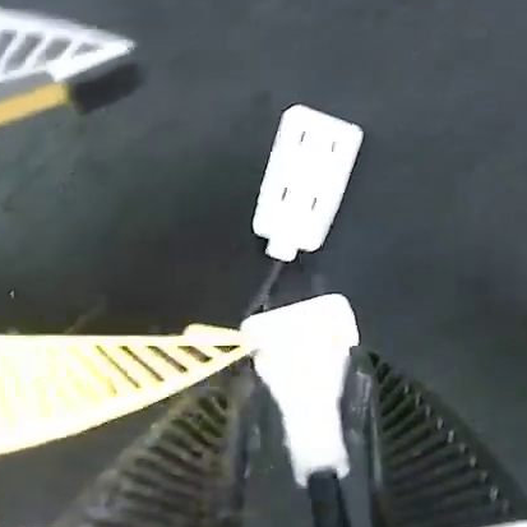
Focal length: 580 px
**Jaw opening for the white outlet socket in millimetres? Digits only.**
32

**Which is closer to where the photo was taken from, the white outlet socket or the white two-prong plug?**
white two-prong plug

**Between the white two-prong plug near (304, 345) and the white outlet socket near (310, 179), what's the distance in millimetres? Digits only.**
116

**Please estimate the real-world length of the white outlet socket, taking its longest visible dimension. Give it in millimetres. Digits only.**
60

